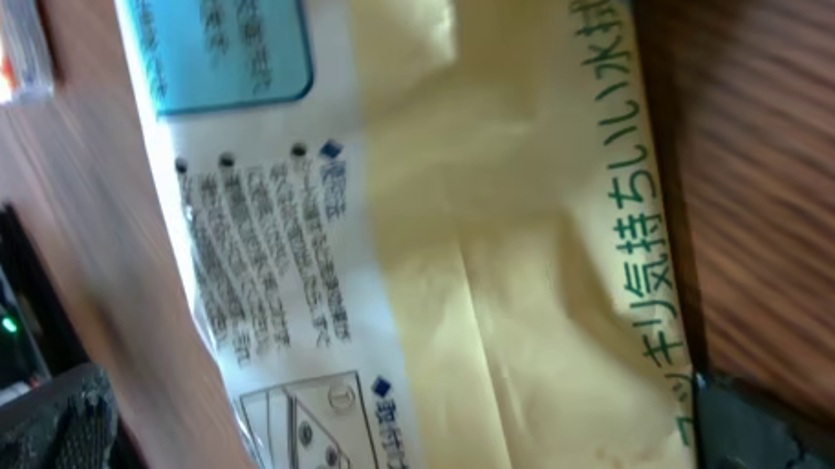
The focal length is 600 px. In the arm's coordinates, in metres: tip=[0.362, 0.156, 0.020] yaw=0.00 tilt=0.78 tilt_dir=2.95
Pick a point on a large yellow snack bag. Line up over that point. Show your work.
Large yellow snack bag: pixel (475, 359)
Where the gripper would land: (398, 396)
Gap right in the image ~ 0.008 m
Gap up in the image ~ 0.007 m
Image right, in the arm's axes = (cos(yaw), sin(yaw)) = (cos(0.00), sin(0.00)) = (1.000, 0.000)
Image up, in the arm's axes = (-sin(yaw), cos(yaw)) = (0.000, 1.000)
Move = gap right * image right + gap up * image up = 0.008 * (1.000, 0.000) + 0.007 * (0.000, 1.000) = (0.008, 0.007) m
Goal = tip + move = (0.362, 0.156) + (0.008, 0.007) = (0.370, 0.163) m
Length of the move = sqrt(0.008**2 + 0.007**2) = 0.011 m
Lined up before moving (within 0.02 m)? 0.011 < 0.02, so yes
